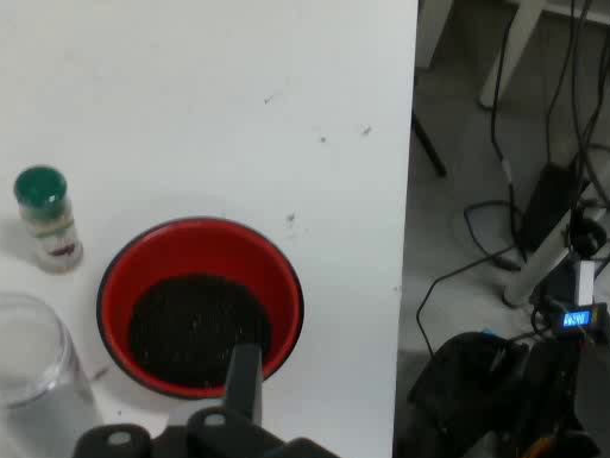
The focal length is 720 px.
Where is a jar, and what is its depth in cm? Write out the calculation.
Position in the image: (42, 184)
Opposite edges: (26, 224), (72, 213)
Size in pixels = √((72 - 26)² + (224 - 213)²) = 47 px
Actual size ≈ 3.4 cm
Distance from the camera = focal length · actual size / size in pixels = 720 · 3.4 / 47 = 52.1 cm
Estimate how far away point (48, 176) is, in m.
0.52
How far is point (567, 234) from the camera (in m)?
0.81
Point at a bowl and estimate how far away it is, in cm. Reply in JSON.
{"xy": [187, 246], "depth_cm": 58.6}
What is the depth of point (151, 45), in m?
0.73
